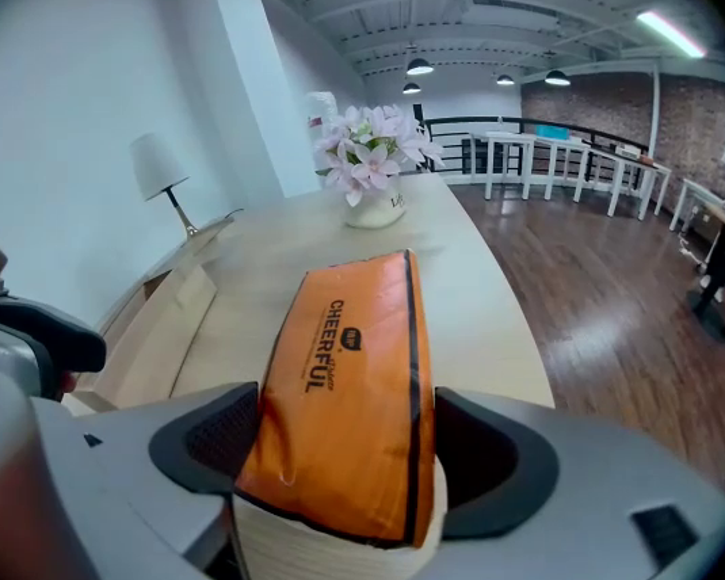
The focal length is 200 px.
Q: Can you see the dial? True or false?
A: false
Q: The pack is how far from the camera?
A: approx. 0.073 metres
